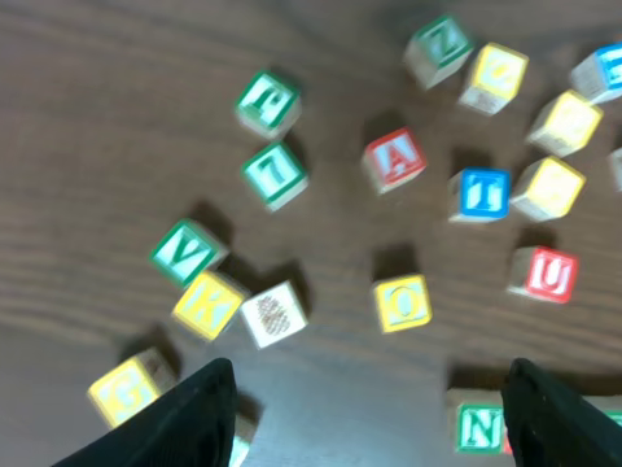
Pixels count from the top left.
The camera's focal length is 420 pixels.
Because of the yellow-faced cube @ x=213, y=299, which side of the frame is the risky lane, right or left? left
If someone blew on the yellow-faced cube @ x=213, y=299 from the side facing the middle of the photo, which way would it drift in the image, left or right? left
